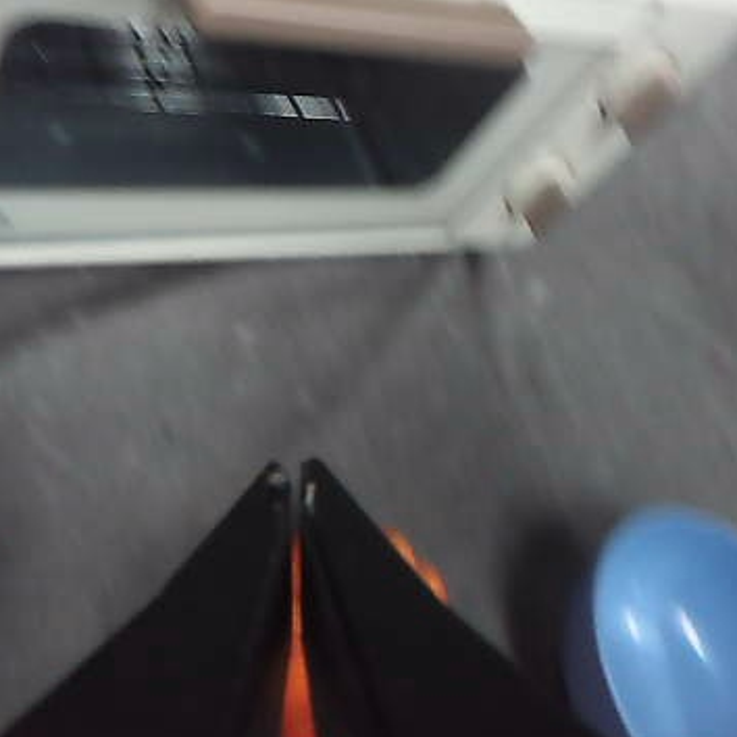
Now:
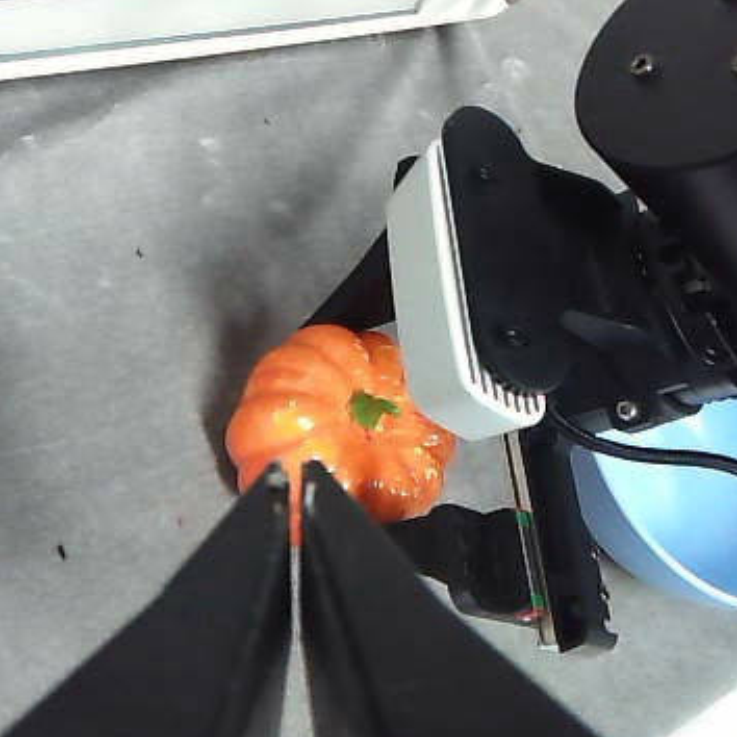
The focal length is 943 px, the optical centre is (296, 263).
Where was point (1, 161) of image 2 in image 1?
[49, 334]
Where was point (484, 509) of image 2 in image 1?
hidden
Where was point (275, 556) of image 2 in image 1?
on the gripper
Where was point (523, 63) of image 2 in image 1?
[546, 288]
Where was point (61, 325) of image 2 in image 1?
[85, 499]
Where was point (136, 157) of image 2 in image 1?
[175, 343]
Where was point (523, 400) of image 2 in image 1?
moved
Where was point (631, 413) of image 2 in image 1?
moved
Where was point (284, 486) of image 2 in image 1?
on the gripper
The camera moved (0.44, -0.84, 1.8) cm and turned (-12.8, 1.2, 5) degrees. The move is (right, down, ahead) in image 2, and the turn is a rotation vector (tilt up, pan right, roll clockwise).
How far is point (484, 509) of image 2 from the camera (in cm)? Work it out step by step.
In image 1: hidden, so can't triangulate
Depth ≈ 39.5 cm
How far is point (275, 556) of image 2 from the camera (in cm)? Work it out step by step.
In image 1: it moves with the camera, so can't triangulate
Depth ≈ 10.1 cm
